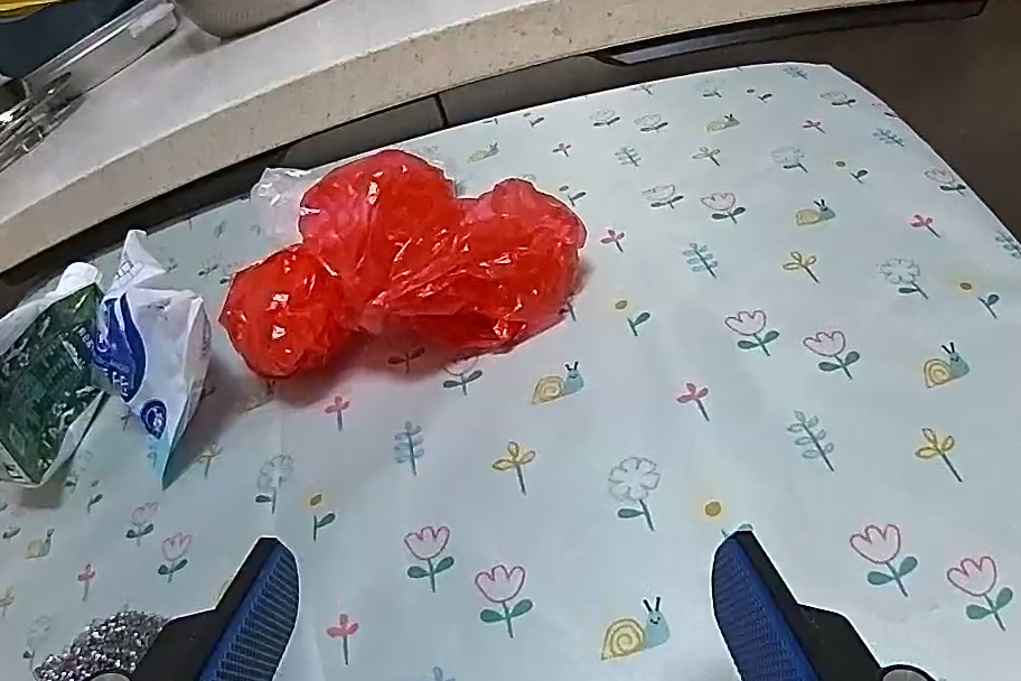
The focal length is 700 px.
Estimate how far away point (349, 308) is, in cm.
24.5
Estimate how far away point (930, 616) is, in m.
0.150
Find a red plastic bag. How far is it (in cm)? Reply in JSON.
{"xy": [391, 248], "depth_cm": 23.2}
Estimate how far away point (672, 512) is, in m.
0.198
